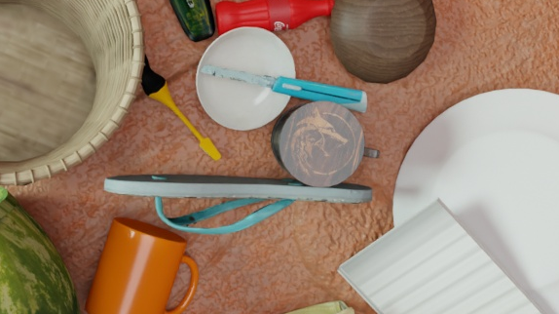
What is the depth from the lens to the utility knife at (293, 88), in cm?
89.6
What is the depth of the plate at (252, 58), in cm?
89.9
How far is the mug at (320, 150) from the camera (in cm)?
87.9
